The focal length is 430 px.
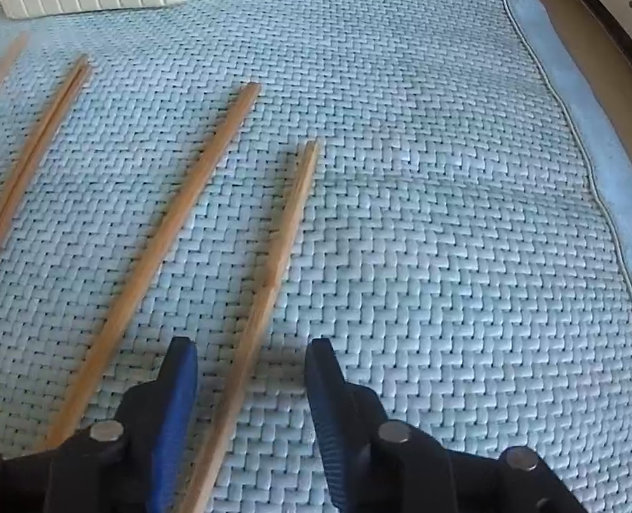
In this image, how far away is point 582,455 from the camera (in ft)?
0.390

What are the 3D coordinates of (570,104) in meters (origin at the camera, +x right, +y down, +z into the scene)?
(0.150, -0.082, 0.205)

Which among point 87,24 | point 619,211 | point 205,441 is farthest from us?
point 87,24

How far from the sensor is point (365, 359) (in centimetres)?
13.1

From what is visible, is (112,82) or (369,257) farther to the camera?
(112,82)

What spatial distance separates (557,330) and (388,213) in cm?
7.8

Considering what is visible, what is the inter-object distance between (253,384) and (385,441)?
0.056 m

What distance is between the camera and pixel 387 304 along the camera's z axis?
140 mm

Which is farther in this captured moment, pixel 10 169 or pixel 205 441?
pixel 10 169

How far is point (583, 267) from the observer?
0.155 meters

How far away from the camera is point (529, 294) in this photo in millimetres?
146

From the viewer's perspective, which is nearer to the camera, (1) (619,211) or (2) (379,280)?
(2) (379,280)

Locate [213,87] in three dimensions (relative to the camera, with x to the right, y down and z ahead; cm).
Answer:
(-4.6, -7.8, 18.3)

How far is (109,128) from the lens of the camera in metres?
0.169

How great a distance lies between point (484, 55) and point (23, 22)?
30.0 cm

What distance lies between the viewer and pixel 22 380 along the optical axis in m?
0.113

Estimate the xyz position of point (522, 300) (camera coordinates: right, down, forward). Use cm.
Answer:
(7.6, 1.7, 14.5)

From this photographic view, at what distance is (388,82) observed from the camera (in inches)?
7.72

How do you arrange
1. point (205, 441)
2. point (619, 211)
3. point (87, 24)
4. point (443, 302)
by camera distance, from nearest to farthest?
point (205, 441) < point (443, 302) < point (619, 211) < point (87, 24)

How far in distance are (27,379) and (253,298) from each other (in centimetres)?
8.1

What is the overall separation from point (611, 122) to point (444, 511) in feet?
0.811

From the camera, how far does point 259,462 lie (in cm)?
11.3

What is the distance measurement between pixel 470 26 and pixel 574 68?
0.251ft
